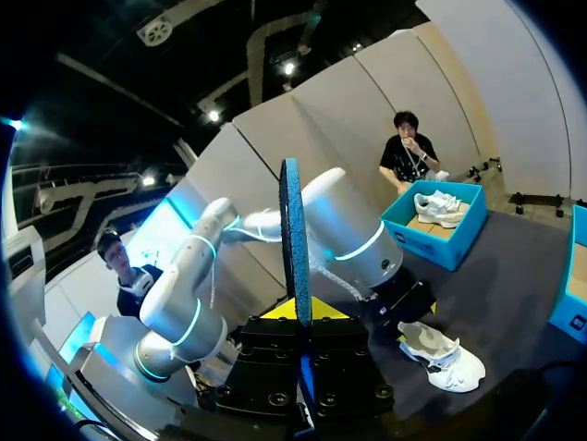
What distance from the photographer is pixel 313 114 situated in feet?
5.77

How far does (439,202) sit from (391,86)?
1.63 meters

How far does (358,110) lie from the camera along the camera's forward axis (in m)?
1.68

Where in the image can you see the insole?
(293,231)

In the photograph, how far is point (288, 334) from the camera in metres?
0.08

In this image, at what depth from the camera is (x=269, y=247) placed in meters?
2.00

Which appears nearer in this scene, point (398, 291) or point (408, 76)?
point (398, 291)

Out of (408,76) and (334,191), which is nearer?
(334,191)

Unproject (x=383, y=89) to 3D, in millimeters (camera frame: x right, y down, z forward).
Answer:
(894, -1371, 1517)

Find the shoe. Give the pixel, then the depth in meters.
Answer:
(442, 356), 0.249 meters

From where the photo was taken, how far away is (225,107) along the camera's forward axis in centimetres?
424.0

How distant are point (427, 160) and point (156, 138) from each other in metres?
5.49

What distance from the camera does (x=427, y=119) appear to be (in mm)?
1516

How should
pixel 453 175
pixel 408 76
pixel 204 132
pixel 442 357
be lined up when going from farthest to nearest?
pixel 204 132 → pixel 453 175 → pixel 408 76 → pixel 442 357

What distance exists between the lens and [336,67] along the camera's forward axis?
4.938 feet

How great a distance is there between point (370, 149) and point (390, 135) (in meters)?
0.28

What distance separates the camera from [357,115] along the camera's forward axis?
1.70 metres

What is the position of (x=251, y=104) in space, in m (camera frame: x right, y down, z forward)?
(-1.094, -2.955, 4.241)

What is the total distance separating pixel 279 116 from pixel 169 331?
5.925 ft
